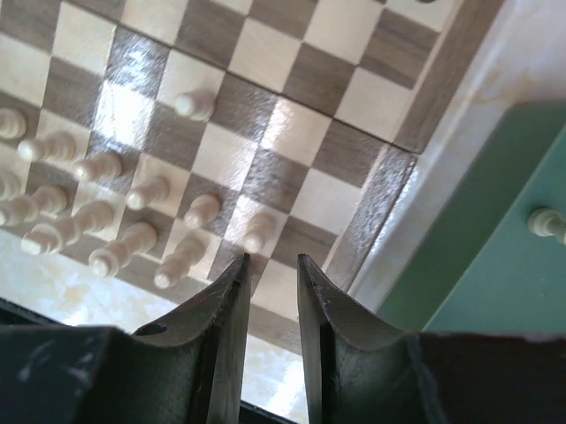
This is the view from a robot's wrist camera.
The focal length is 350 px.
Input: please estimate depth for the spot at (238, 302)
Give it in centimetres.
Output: 9.8 centimetres
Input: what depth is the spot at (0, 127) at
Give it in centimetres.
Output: 18.6 centimetres
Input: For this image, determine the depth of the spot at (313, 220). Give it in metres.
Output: 0.200 metres
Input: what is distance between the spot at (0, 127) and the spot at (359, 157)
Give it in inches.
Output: 7.7 inches
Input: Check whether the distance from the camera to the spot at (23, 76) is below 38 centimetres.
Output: yes
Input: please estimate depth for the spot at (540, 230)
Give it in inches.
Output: 8.1 inches
